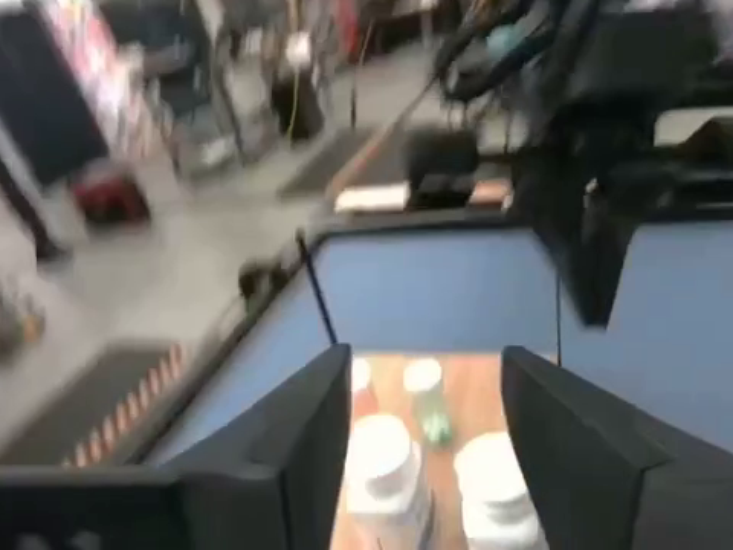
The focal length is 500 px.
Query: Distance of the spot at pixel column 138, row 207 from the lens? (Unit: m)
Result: 3.63 m
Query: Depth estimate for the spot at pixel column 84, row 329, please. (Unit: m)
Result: 2.56 m
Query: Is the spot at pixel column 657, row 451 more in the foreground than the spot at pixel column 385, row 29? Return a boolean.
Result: true
